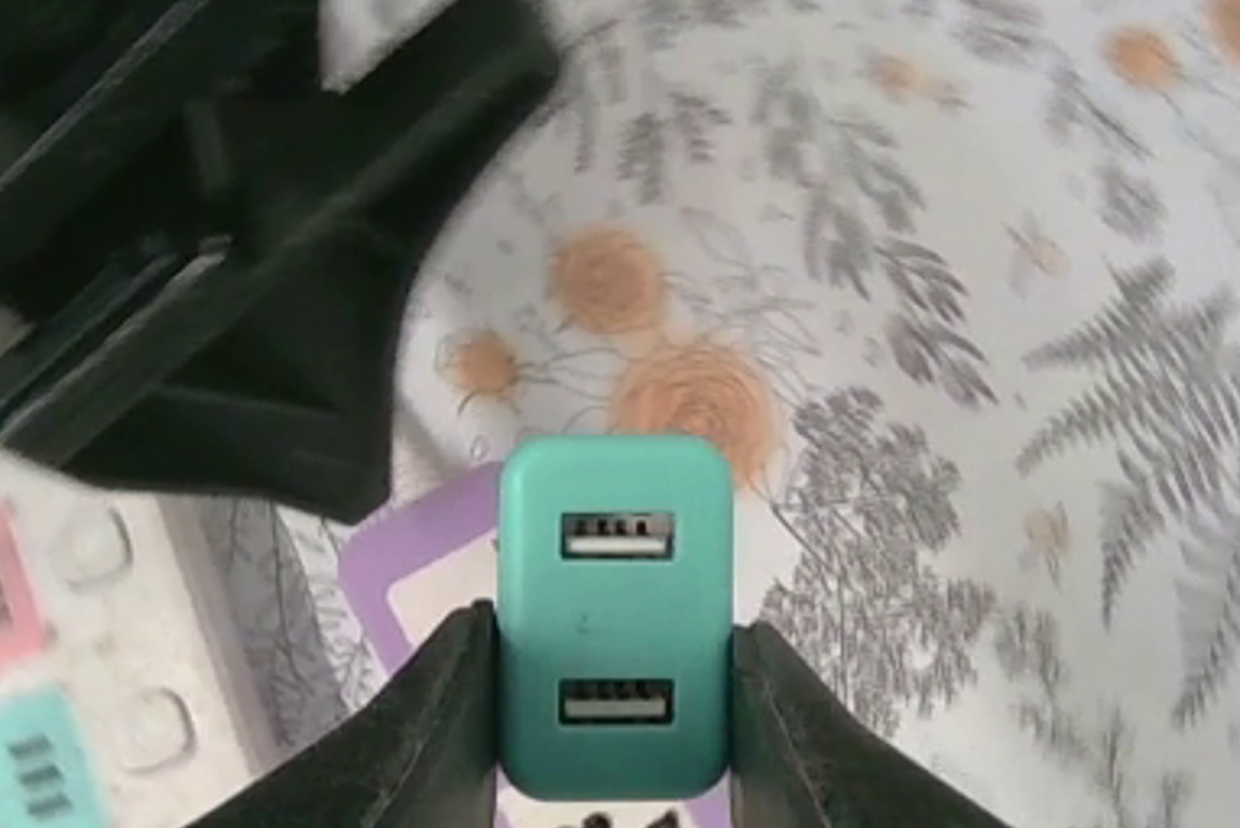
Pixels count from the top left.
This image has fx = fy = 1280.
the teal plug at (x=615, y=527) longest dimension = 3.9 centimeters
